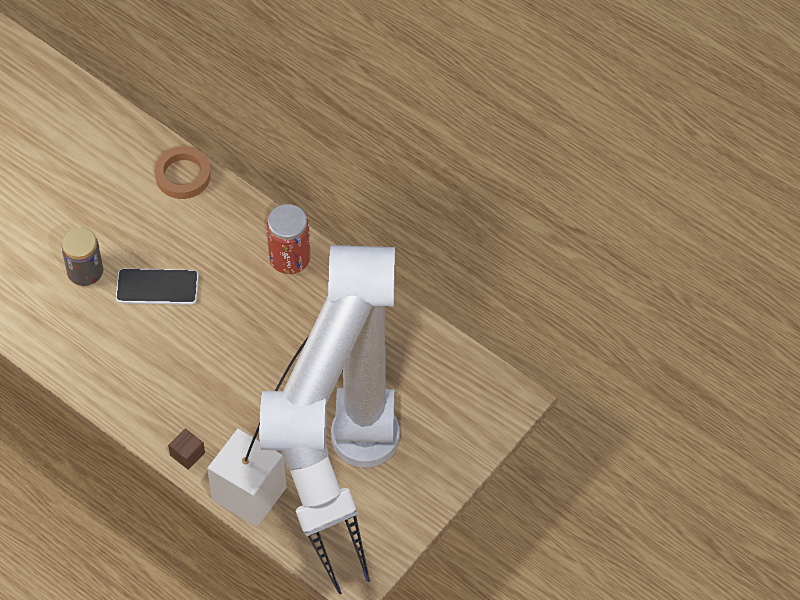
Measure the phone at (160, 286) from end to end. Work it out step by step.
Physical size ≈ 15.7 cm
Endpoints: (117, 285), (197, 287)
Size in the image = √((197 - 117)² + (287 - 285)²) = 80 px
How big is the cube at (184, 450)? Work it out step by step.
Physical size ≈ 5.6 cm
Endpoints: (176, 459), (197, 438)
Size in the image = √((197 - 176)² + (459 - 438)²) = 30 px
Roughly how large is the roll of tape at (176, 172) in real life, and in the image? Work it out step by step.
Physical size ≈ 11.0 cm
Endpoints: (155, 176), (209, 168)
Size in the image = √((209 - 155)² + (176 - 168)²) = 55 px
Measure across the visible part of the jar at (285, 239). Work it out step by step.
Physical size ≈ 7.7 cm
Endpoints: (268, 239), (308, 239)
Size in the image = 308 - 268 = 40 px
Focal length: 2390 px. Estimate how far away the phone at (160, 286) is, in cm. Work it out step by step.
Distance = focal length · physical size / size in the image = 2390 · 15.7 / 80 = 469.0 cm
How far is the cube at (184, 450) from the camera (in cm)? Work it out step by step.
Distance = focal length · physical size / size in the image = 2390 · 5.6 / 30 = 446.1 cm
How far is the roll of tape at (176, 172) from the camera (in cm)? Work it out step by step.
Distance = focal length · physical size / size in the image = 2390 · 11.0 / 55 = 478.0 cm
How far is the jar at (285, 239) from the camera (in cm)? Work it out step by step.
Distance = focal length · physical size / size in the image = 2390 · 7.7 / 40 = 460.1 cm
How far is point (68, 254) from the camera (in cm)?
460.4
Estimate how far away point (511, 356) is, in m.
5.458
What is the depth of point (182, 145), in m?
4.864
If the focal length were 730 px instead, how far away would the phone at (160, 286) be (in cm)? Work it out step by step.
Distance = focal length · physical size / size in the image = 730 · 15.7 / 80 = 143.3 cm
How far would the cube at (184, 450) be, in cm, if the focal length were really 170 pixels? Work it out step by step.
Distance = focal length · physical size / size in the image = 170 · 5.6 / 30 = 31.7 cm
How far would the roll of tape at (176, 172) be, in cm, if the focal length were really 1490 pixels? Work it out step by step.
Distance = focal length · physical size / size in the image = 1490 · 11.0 / 55 = 298.0 cm
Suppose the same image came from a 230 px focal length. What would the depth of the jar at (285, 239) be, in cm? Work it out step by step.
Distance = focal length · physical size / size in the image = 230 · 7.7 / 40 = 44.3 cm
